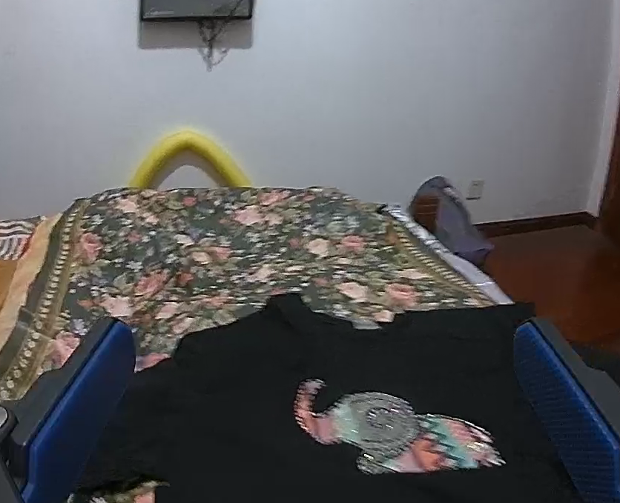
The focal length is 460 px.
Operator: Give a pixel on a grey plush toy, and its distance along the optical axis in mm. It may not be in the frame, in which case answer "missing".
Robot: missing
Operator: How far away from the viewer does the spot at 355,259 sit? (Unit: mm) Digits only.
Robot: 846
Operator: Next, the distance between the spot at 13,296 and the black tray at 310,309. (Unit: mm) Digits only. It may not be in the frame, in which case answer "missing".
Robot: missing
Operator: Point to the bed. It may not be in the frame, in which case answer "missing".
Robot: 212,249
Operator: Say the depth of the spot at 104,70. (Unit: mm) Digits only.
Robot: 1427
